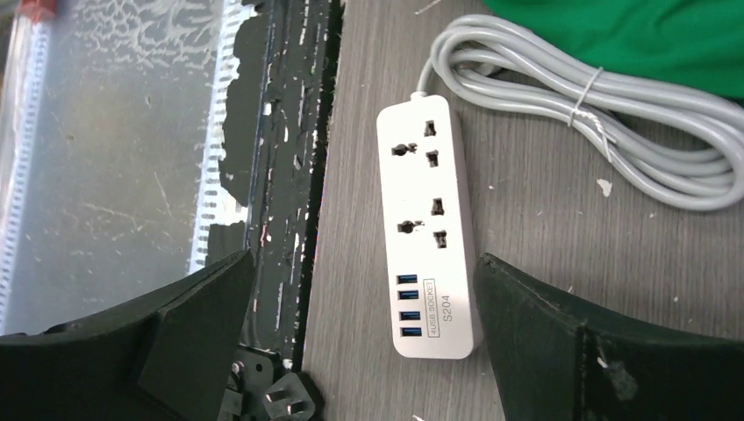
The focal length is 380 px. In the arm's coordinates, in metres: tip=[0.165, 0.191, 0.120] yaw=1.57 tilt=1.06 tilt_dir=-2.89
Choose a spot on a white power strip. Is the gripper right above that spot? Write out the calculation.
White power strip: pixel (430, 246)
Spot straight below the gripper: (420, 262)
Gap right in the image ≈ 0.006 m
Gap up in the image ≈ 0.010 m
Image right, in the arm's axes = (cos(yaw), sin(yaw)) = (cos(1.57), sin(1.57)) = (0.001, 1.000)
Image up, in the arm's axes = (-sin(yaw), cos(yaw)) = (-1.000, 0.001)
Move = gap right × image right + gap up × image up = 0.006 × (0.001, 1.000) + 0.010 × (-1.000, 0.001) = (-0.010, 0.006) m
Goal = tip + move = (0.165, 0.191) + (-0.010, 0.006) = (0.155, 0.197) m
Distance to move = √((-0.010)² + 0.006²) = 0.012 m
Lined up (within 0.02 m)? 0.012 < 0.02, so yes
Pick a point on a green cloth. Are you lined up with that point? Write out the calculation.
Green cloth: pixel (662, 39)
Spot straight below the gripper: (420, 262)
Gap right in the image ≈ 0.127 m
Gap up in the image ≈ 0.108 m
Image right, in the arm's axes = (cos(yaw), sin(yaw)) = (cos(1.57), sin(1.57)) = (0.001, 1.000)
Image up, in the arm's axes = (-sin(yaw), cos(yaw)) = (-1.000, 0.001)
Move = gap right × image right + gap up × image up = 0.127 × (0.001, 1.000) + 0.108 × (-1.000, 0.001) = (-0.108, 0.127) m
Goal = tip + move = (0.165, 0.191) + (-0.108, 0.127) = (0.057, 0.318) m
Distance to move = √((-0.108)² + 0.127²) = 0.167 m
Lined up (within 0.02 m)? 0.167 ≥ 0.02, so no
